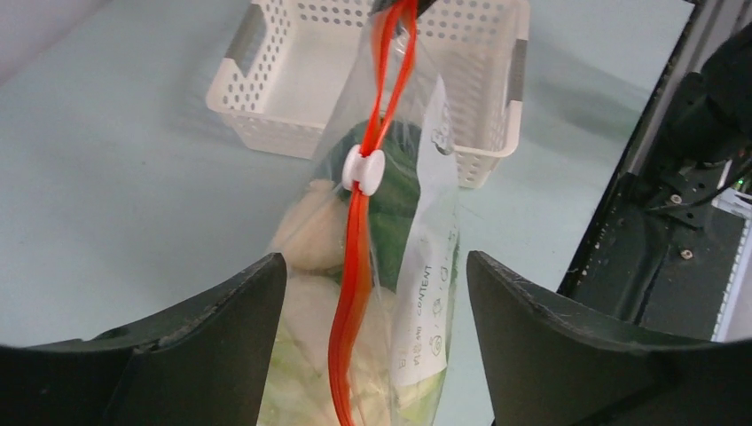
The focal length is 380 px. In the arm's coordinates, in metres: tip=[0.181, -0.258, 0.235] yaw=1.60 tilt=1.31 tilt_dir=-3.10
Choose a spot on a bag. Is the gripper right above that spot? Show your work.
Bag: at (366, 240)
Where the gripper would land: (374, 262)
Offset right in the picture ≈ -0.002 m
Offset up in the picture ≈ 0.004 m
Picture right, in the arm's axes = (cos(yaw), sin(yaw)) = (cos(1.60), sin(1.60)) = (-0.029, 1.000)
Picture up, in the arm's axes = (-sin(yaw), cos(yaw)) = (-1.000, -0.029)
Move = offset right × picture right + offset up × picture up = -0.002 × (-0.029, 1.000) + 0.004 × (-1.000, -0.029) = (-0.004, -0.002) m
New position = tip + move = (0.181, -0.258) + (-0.004, -0.002) = (0.177, -0.260) m
Distance to move = √((-0.004)² + (-0.002)²) = 0.004 m
Lined up (within 0.02 m)? 0.004 < 0.02, so yes
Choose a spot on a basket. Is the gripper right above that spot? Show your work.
Basket: at (272, 95)
Where the gripper would land: (374, 262)
Offset right in the picture ≈ -0.136 m
Offset up in the picture ≈ 0.283 m
Picture right, in the arm's axes = (cos(yaw), sin(yaw)) = (cos(1.60), sin(1.60)) = (-0.029, 1.000)
Picture up, in the arm's axes = (-sin(yaw), cos(yaw)) = (-1.000, -0.029)
Move = offset right × picture right + offset up × picture up = -0.136 × (-0.029, 1.000) + 0.283 × (-1.000, -0.029) = (-0.279, -0.144) m
New position = tip + move = (0.181, -0.258) + (-0.279, -0.144) = (-0.098, -0.402) m
Distance to move = √((-0.279)² + (-0.144)²) = 0.314 m
Lined up (within 0.02 m)? 0.314 ≥ 0.02, so no
